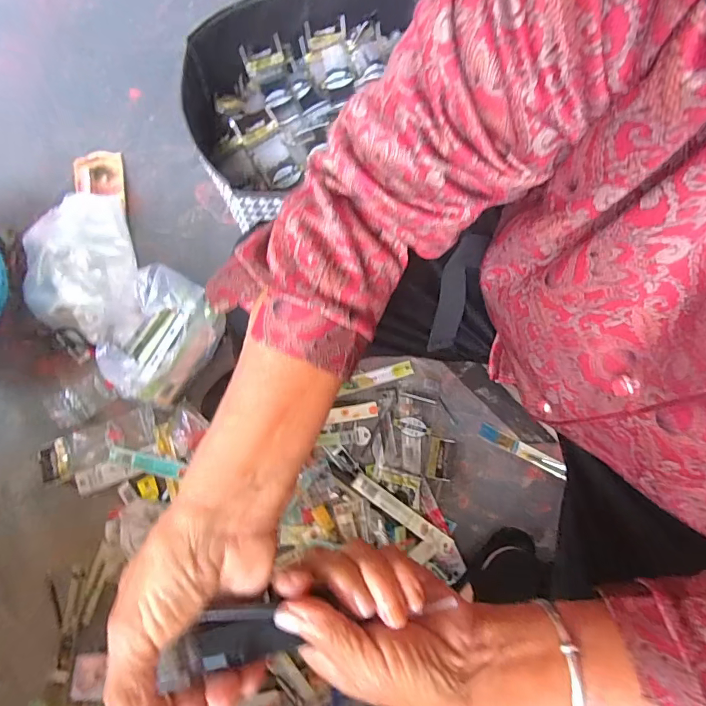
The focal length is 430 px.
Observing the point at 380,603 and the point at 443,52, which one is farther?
the point at 380,603

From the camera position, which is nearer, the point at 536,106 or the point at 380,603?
the point at 536,106

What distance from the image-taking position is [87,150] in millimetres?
821

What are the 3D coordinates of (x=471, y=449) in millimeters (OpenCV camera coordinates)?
(198, 162, 711)

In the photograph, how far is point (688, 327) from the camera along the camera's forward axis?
0.560 ft

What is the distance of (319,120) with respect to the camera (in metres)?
0.719

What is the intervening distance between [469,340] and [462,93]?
252mm

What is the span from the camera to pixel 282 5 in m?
0.686

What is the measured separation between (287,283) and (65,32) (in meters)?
1.052

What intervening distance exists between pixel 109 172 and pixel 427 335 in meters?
0.757

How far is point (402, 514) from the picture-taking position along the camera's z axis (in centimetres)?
66.4

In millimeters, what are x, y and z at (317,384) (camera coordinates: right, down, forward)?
(-19, 17, 232)

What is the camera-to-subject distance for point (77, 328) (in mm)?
721

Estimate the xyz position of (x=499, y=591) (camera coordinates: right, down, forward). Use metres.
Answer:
(0.222, 0.361, 0.644)

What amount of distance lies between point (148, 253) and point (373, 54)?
1.739 feet

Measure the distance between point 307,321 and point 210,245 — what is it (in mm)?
630

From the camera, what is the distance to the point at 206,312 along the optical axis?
70.0 centimetres

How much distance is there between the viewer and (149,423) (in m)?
0.715

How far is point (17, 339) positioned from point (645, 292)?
0.928 m

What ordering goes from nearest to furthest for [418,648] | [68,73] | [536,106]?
[536,106] < [418,648] < [68,73]

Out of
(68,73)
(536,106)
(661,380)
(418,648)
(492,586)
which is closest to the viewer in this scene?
(536,106)

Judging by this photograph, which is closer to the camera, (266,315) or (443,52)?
(443,52)

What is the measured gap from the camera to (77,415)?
2.325 feet
